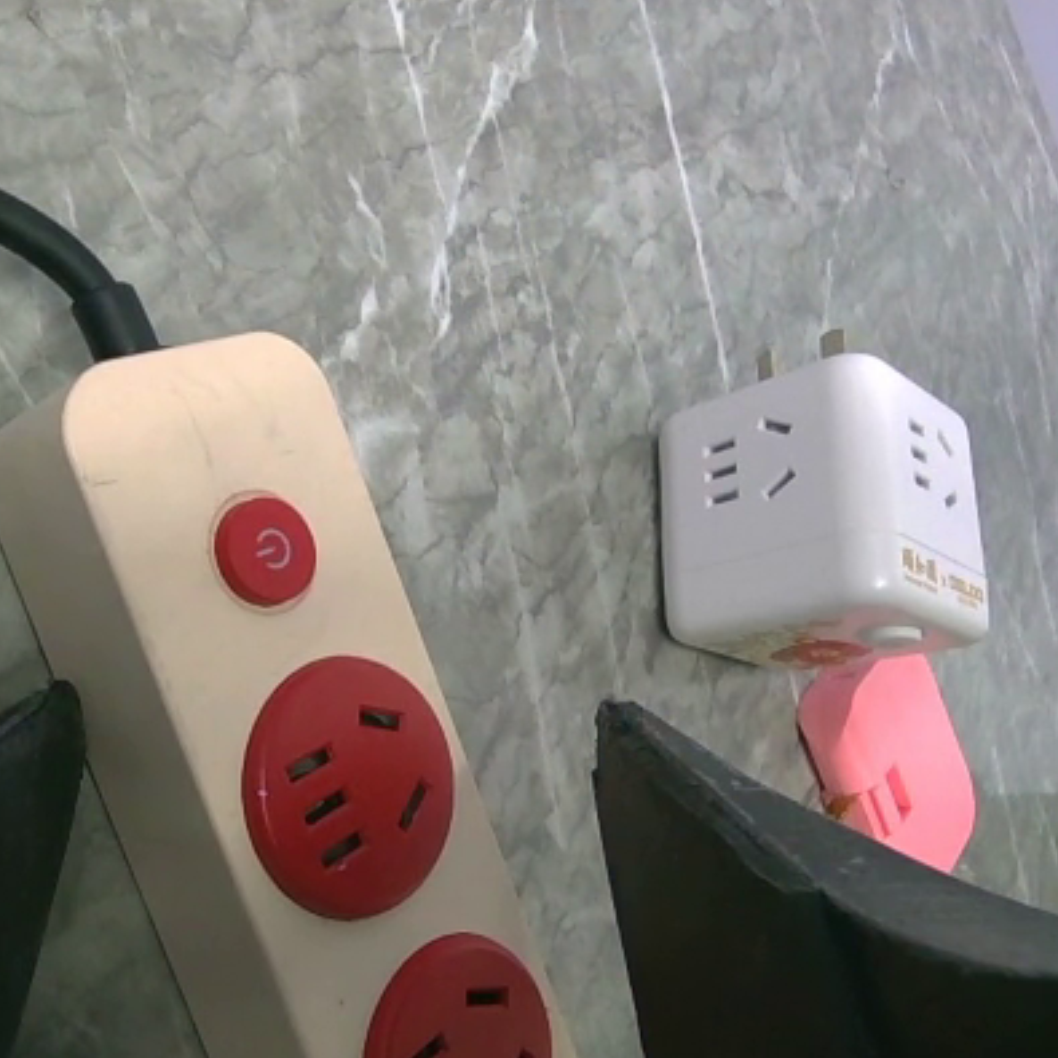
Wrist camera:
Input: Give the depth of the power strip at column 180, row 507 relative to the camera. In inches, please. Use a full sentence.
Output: In camera coordinates, the power strip at column 180, row 507 has a depth of 5.4 inches.
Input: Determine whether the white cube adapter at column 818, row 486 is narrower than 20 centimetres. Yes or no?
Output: Yes
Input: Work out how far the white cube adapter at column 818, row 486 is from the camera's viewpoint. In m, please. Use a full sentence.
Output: Along the camera's viewing axis, the white cube adapter at column 818, row 486 is 0.223 metres out.
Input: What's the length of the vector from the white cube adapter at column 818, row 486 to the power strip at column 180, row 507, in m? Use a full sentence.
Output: The direct distance between the white cube adapter at column 818, row 486 and the power strip at column 180, row 507 works out to 0.148 metres.
